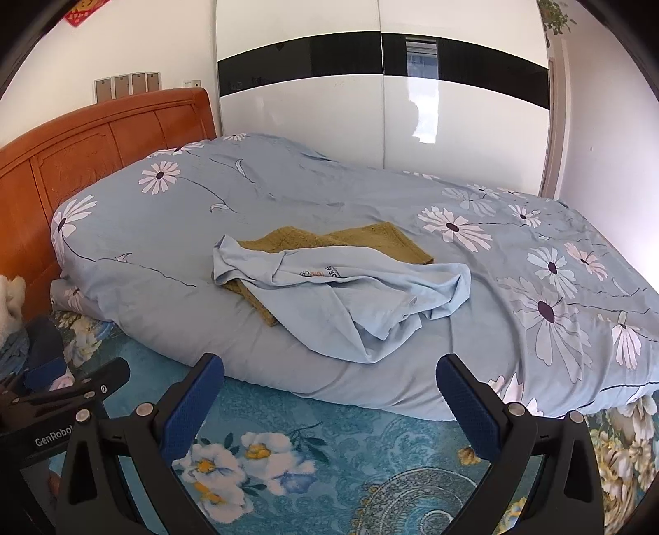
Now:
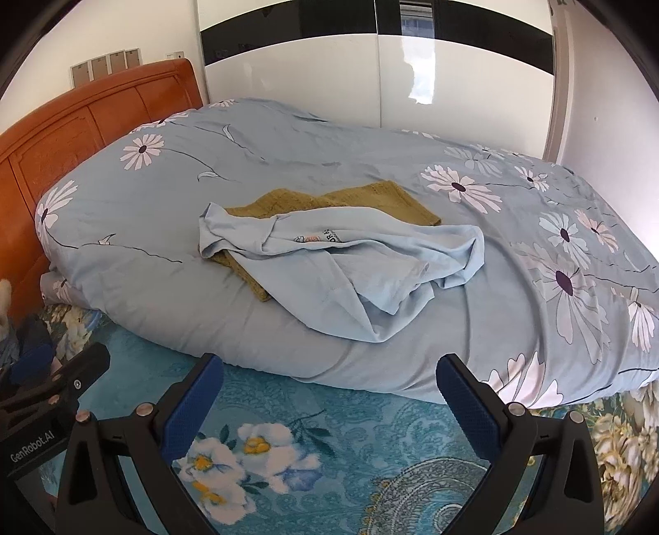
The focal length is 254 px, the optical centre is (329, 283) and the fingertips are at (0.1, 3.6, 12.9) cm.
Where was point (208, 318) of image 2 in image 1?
[219, 338]
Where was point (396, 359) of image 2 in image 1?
[385, 379]
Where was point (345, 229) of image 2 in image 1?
[345, 266]
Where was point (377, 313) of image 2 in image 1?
[370, 338]
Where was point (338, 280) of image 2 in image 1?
[337, 309]
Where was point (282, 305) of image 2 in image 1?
[287, 329]
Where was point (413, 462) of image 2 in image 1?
[400, 470]
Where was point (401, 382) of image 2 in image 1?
[390, 398]
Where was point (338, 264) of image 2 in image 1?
[337, 296]
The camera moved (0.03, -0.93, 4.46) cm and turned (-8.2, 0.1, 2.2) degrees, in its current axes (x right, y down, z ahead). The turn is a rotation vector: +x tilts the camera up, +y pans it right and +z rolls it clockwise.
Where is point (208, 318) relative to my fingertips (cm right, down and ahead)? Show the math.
In image 1: (219, 338)
Lens distortion: too large to triangulate
Estimated depth ≈ 29.1 cm
Right of the camera ≈ -15.1 cm
Down from the camera ≈ 4.4 cm
From the fingertips = (right, down, depth) - fingertips = (-15.1, 4.4, 29.1) - (0.1, 3.6, 12.9) = (-15.2, 0.8, 16.2) cm
If I closed now, would that point be between the fingertips? no
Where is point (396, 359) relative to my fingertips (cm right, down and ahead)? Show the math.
In image 1: (385, 379)
Lens distortion: too large to triangulate
Estimated depth ≈ 24.8 cm
Right of the camera ≈ 6.9 cm
Down from the camera ≈ 7.9 cm
From the fingertips = (right, down, depth) - fingertips = (6.9, 7.9, 24.8) - (0.1, 3.6, 12.9) = (6.8, 4.3, 11.9) cm
If I closed now, would that point be between the fingertips? no
